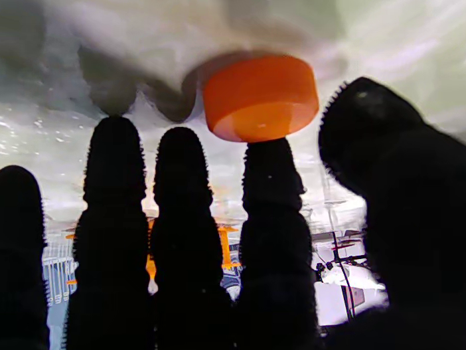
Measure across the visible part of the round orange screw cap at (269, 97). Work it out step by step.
True size ≈ 3.1 cm
Opposite edges: (204, 108), (316, 90)
Apparent size = √((316 - 204)² + (108 - 90)²) = 113 px
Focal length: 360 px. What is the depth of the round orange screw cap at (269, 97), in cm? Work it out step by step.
Depth = focal length × true size / apparent size = 360 × 3.1 / 113 = 9.9 cm
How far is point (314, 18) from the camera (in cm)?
8.4
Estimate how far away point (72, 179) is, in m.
0.195
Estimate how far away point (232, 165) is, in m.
0.203
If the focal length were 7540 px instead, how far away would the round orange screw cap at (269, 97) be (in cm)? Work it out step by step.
Depth = focal length × true size / apparent size = 7540 × 3.1 / 113 = 206.8 cm
